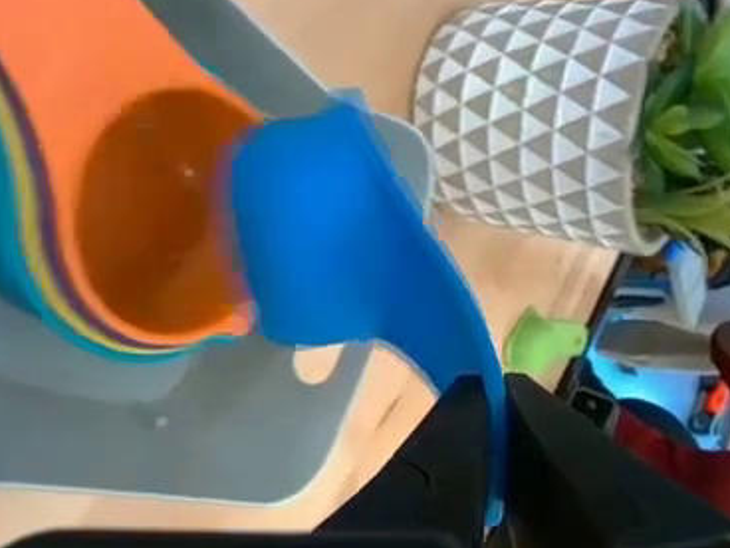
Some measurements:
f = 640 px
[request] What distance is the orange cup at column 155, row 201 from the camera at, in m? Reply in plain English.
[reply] That's 0.184 metres.
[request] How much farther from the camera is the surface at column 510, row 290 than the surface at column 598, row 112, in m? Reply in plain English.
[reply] 0.210 metres farther.
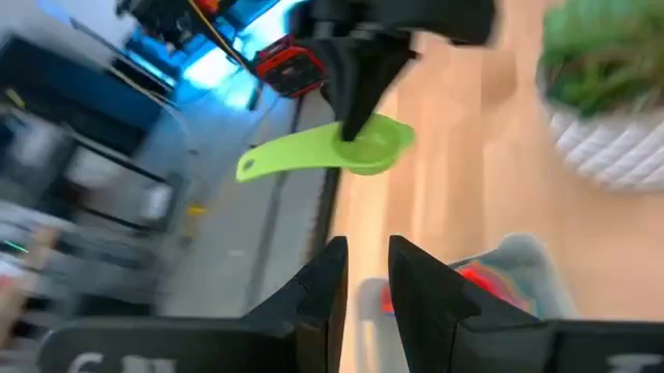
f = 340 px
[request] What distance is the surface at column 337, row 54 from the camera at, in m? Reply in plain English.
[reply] That's 0.241 metres.
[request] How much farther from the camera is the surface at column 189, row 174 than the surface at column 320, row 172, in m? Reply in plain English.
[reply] 1.229 metres farther.
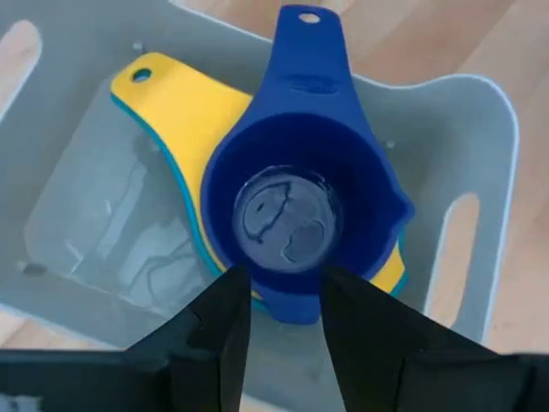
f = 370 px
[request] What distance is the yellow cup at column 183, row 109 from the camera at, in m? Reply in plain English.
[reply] That's 0.153 metres.
